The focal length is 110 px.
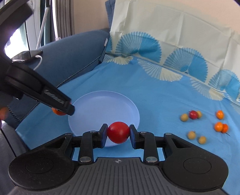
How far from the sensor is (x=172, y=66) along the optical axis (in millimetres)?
529

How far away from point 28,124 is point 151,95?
0.409 meters

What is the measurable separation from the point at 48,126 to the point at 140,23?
603 mm

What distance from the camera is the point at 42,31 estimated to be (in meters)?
0.490

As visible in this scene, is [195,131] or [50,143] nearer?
[50,143]

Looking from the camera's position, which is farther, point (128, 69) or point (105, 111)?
point (128, 69)

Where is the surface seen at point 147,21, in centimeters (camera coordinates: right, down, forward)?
(14.8, -40.5, 45.9)

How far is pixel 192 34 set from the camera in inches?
15.92

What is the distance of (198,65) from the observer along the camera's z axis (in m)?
0.467

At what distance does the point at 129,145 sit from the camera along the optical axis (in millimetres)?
254

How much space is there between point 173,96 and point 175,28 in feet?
1.173

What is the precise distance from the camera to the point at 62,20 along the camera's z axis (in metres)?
0.643

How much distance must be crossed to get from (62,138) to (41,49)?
390mm

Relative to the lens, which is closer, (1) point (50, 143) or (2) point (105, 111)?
(1) point (50, 143)

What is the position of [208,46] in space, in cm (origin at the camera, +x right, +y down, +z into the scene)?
(47.0, -28.2, 39.5)

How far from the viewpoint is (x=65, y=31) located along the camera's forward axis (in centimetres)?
73.2

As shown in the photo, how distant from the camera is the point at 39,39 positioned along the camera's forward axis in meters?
0.506
